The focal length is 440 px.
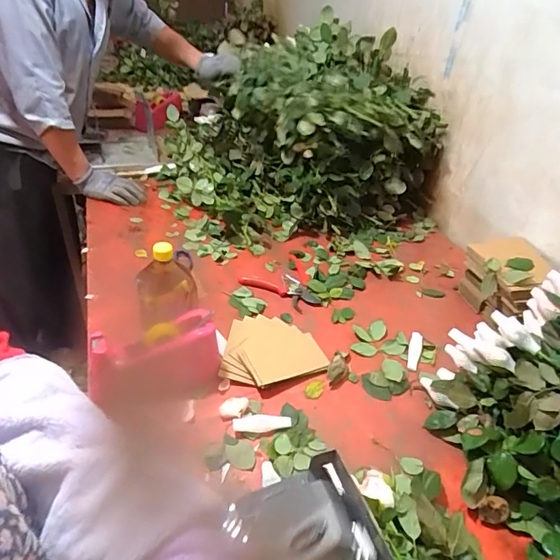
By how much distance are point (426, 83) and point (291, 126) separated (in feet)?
1.31

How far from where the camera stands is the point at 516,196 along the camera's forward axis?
973 mm

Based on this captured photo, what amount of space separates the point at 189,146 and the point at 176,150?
0.172 feet

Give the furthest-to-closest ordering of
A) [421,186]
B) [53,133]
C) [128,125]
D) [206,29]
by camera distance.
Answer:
[206,29] > [128,125] > [421,186] > [53,133]

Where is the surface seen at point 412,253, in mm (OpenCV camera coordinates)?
(327, -66, 1083)

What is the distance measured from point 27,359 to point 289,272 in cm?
65.3

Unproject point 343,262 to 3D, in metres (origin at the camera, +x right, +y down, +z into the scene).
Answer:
(0.145, -0.040, 1.011)

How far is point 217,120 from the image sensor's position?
134.6 cm

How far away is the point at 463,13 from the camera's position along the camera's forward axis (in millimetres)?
1001

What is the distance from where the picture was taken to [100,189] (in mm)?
1152

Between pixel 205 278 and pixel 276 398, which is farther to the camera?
pixel 205 278

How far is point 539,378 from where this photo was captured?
620 mm

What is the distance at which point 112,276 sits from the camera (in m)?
0.95

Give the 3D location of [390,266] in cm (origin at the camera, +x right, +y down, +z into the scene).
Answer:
(25.2, -3.2, 100.6)

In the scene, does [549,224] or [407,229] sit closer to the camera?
[549,224]

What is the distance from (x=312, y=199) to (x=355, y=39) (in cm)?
44.7

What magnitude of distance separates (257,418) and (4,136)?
3.143ft

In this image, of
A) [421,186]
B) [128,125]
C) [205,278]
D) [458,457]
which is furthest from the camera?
[128,125]

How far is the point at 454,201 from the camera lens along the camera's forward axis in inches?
45.47

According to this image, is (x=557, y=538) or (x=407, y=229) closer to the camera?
(x=557, y=538)

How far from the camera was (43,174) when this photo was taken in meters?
1.19

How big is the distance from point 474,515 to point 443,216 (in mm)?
807

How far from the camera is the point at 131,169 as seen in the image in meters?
1.29
